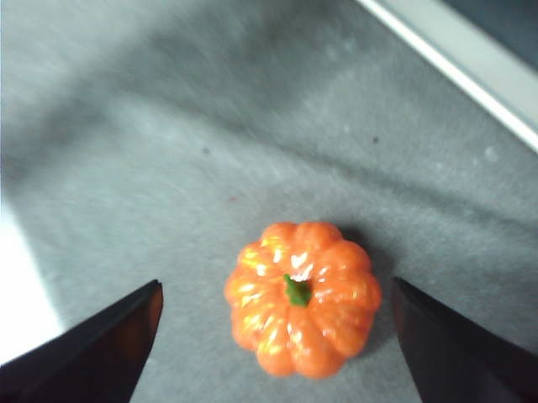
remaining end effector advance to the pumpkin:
39 millimeters.
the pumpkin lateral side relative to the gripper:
Right.
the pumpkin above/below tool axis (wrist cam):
31 millimeters down.
